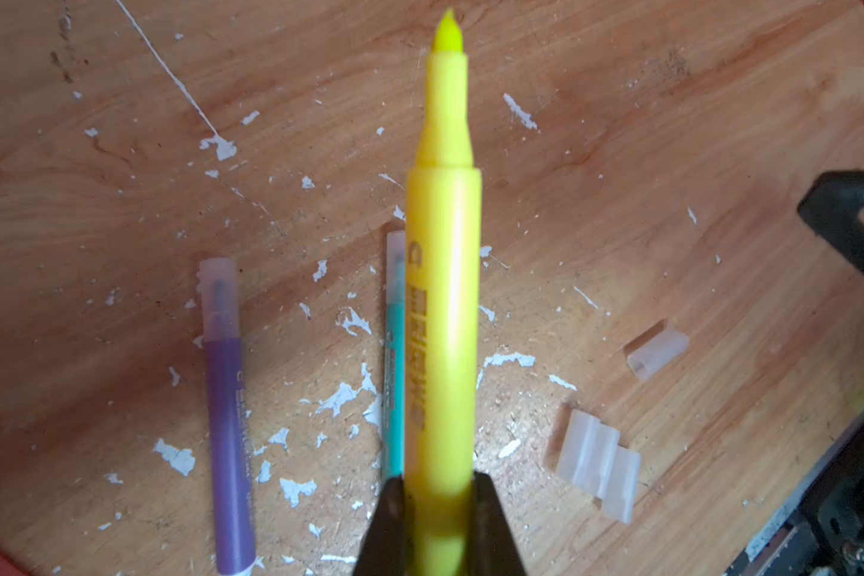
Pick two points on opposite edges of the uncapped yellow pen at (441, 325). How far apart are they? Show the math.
Actual size ≈ 1.4 cm
Opposite edges: (404, 324), (478, 326)
Apparent size = √((478 − 404)² + (326 − 324)²) = 74 px
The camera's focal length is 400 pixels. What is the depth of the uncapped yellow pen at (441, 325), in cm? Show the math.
Distance from the camera = focal length × actual size / apparent size = 400 × 1.4 / 74 = 7.6 cm
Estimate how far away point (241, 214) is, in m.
0.206
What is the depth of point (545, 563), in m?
0.220
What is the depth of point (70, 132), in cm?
19.1
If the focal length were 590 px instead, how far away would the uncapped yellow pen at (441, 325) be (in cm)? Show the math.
Distance from the camera = focal length × actual size / apparent size = 590 × 1.4 / 74 = 11.2 cm
